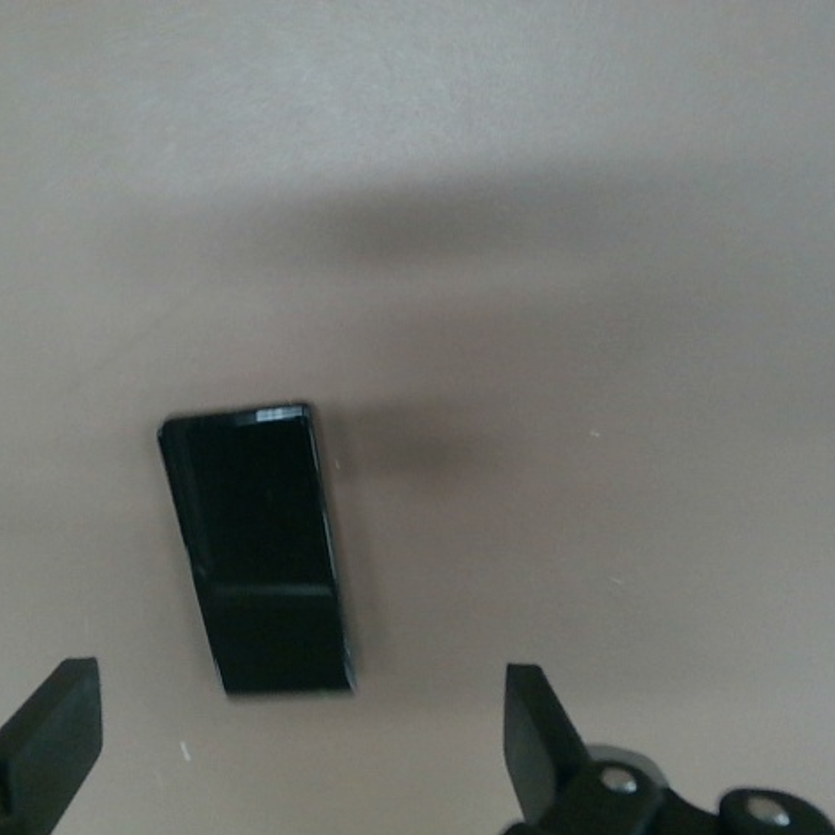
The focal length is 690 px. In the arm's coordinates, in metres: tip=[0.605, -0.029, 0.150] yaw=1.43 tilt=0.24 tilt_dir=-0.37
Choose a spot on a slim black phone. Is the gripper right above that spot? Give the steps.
Slim black phone: at (246, 471)
Where the gripper would land: (346, 435)
Error right in the image ≈ -0.046 m
Error up in the image ≈ -0.016 m
Image right, in the arm's axes = (cos(yaw), sin(yaw)) = (cos(1.43), sin(1.43)) = (0.140, 0.990)
Image up, in the arm's axes = (-sin(yaw), cos(yaw)) = (-0.990, 0.140)
Move = error right · image right + error up · image up = -0.046 · (0.140, 0.990) + (-0.016) · (-0.990, 0.140) = (0.009, -0.048) m
Goal = tip + move = (0.605, -0.029) + (0.009, -0.048) = (0.614, -0.077) m
Distance to move = √(0.009² + (-0.048)²) = 0.049 m
Lined up (within 0.02 m)? 0.049 ≥ 0.02, so no
